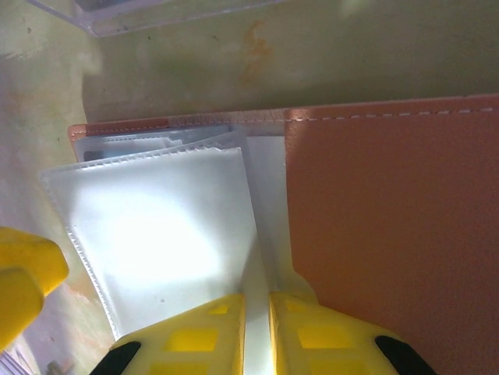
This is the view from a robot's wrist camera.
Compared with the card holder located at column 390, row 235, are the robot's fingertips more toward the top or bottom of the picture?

bottom

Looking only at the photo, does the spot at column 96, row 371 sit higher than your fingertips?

no

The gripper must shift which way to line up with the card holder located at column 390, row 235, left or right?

right

